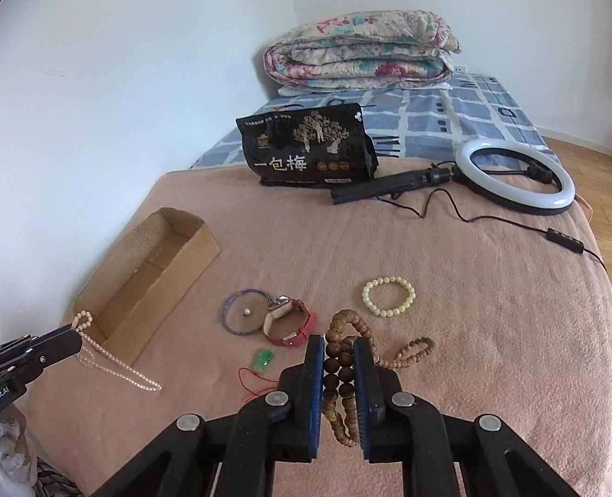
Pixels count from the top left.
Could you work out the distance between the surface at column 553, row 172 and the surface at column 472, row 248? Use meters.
Roughly 0.31 meters.
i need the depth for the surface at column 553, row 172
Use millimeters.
The surface at column 553, row 172 sits about 397 millimeters away.
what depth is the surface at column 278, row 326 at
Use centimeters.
It's 33 centimeters away.
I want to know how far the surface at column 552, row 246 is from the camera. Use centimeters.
Depth: 30 centimeters.
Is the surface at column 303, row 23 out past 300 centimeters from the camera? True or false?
False.
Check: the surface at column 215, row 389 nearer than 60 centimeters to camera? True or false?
True.
